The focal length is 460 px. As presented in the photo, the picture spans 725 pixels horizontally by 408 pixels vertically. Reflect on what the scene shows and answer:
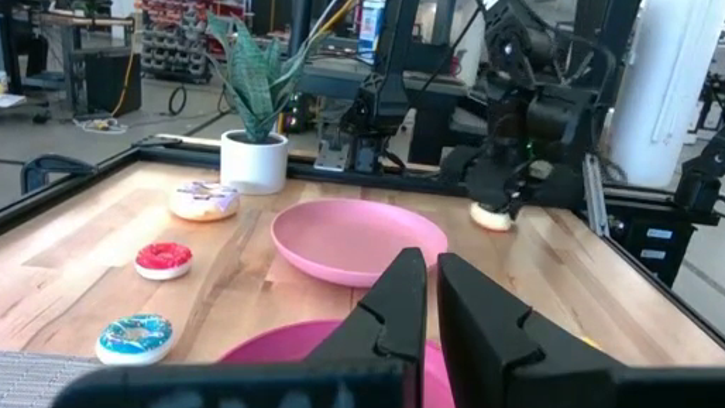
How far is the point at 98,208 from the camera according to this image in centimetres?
52.9

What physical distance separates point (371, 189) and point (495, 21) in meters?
0.302

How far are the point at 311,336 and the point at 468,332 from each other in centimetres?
26.5

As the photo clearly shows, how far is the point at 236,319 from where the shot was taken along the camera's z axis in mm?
376

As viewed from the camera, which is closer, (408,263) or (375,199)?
(408,263)

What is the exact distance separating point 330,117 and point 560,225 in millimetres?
395

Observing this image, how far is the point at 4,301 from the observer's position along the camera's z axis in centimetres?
36.6

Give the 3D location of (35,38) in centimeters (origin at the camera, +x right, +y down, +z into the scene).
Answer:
(-244.6, -124.4, 355.5)

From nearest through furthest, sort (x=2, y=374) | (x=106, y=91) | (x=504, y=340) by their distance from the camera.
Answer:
(x=504, y=340), (x=2, y=374), (x=106, y=91)

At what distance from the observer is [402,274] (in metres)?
0.090

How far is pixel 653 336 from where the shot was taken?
1.366ft

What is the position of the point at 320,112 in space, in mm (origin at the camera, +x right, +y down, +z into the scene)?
(-66, -150, 752)

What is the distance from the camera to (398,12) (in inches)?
25.00

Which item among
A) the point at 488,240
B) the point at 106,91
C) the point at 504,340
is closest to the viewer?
the point at 504,340

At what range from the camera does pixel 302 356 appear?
0.315 m

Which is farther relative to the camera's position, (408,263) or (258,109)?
(258,109)

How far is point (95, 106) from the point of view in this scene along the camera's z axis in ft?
11.356

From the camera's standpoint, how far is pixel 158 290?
402mm

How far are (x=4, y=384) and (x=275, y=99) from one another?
435mm

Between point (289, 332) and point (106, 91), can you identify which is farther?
point (106, 91)

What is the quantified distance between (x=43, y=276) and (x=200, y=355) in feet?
0.567

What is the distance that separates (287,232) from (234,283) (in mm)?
88

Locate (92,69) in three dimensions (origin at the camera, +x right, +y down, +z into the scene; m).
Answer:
(-1.938, -0.968, 3.387)
